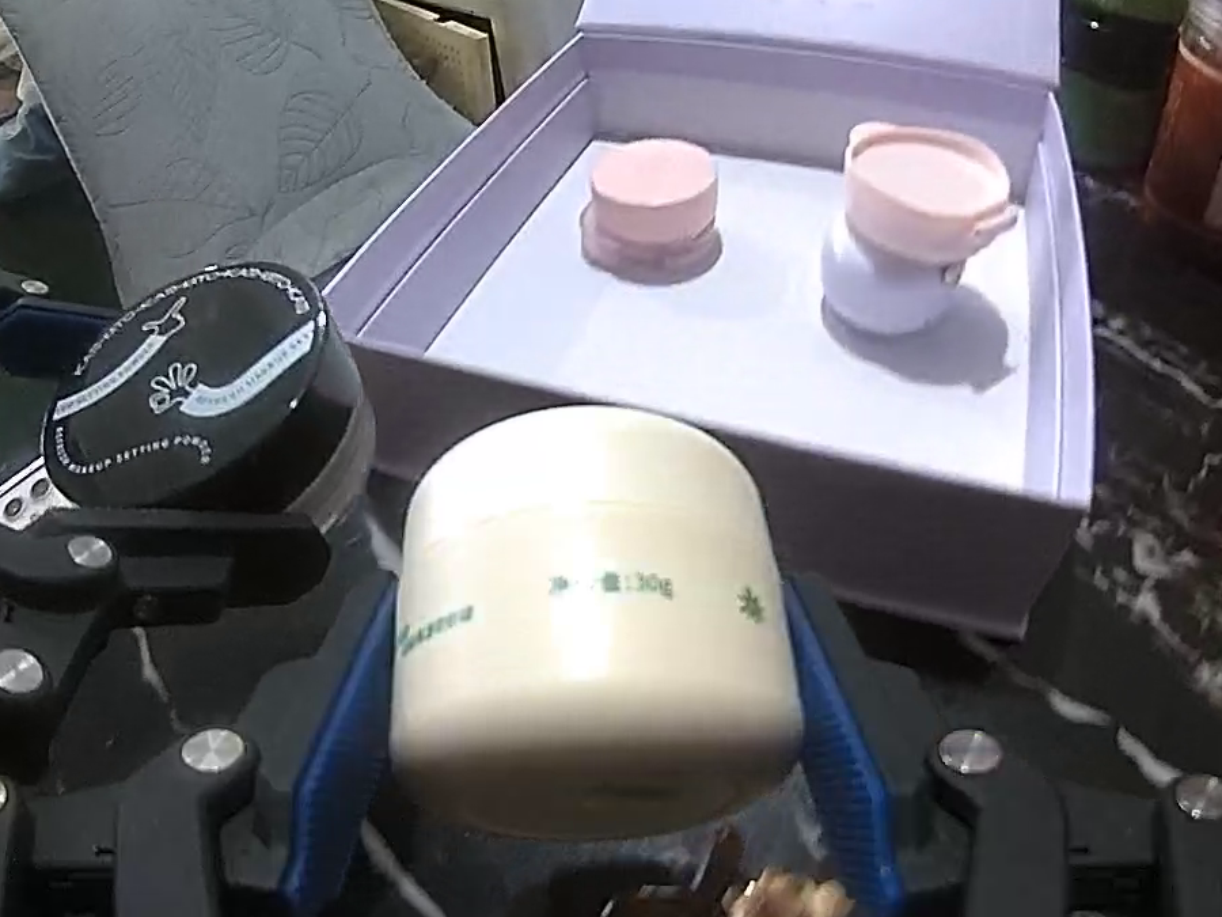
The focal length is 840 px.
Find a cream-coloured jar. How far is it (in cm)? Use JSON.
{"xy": [591, 677], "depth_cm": 8.1}
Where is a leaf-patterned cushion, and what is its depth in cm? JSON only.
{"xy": [183, 3], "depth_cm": 74.9}
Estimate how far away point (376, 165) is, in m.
0.916
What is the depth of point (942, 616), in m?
0.212
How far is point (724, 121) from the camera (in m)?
0.385
